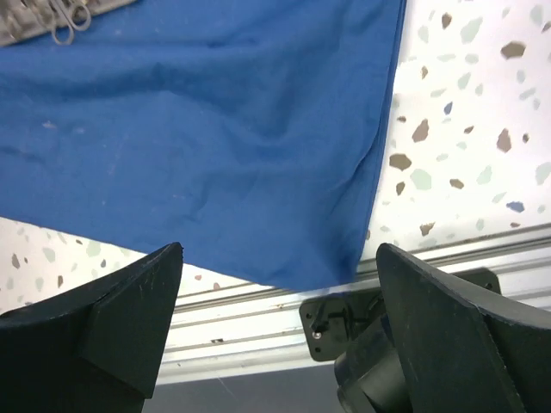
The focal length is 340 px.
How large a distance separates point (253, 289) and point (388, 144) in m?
0.214

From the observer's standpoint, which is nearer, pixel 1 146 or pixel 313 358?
pixel 313 358

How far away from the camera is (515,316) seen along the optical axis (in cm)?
7.0

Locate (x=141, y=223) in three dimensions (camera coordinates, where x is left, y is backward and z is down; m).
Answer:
(0.168, -0.403, 0.014)

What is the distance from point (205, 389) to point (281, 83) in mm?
375

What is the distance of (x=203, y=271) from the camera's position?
1.301 feet

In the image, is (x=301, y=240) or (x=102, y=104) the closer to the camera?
(x=301, y=240)

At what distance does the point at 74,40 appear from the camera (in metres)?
0.382

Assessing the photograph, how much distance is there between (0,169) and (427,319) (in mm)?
534

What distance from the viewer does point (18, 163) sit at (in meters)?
0.426

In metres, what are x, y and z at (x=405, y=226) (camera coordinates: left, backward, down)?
(-0.124, -0.342, 0.015)

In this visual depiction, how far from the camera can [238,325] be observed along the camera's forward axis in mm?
398

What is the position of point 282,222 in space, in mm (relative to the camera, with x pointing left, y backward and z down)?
(0, -367, 11)

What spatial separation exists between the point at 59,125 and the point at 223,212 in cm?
23.1

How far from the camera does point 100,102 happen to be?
0.390 m

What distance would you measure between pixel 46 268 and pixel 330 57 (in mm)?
440

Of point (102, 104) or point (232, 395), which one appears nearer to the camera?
point (102, 104)

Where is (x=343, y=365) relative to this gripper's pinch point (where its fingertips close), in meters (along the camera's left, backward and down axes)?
(-0.047, -0.101, 0.096)

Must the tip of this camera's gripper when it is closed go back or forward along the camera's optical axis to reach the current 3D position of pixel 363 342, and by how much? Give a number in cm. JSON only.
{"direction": "forward", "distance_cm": 9.8}

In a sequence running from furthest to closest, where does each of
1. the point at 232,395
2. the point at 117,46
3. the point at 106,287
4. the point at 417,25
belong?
the point at 232,395 → the point at 117,46 → the point at 417,25 → the point at 106,287

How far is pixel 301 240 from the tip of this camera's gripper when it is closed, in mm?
217

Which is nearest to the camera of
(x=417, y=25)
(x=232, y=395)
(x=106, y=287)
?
(x=106, y=287)

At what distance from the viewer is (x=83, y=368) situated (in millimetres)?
76

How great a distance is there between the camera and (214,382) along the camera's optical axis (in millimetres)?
417

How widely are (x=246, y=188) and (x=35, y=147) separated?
0.913ft

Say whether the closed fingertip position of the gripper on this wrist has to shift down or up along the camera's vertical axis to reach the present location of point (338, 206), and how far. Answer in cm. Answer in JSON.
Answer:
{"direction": "up", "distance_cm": 2.3}

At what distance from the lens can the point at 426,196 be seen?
0.333m
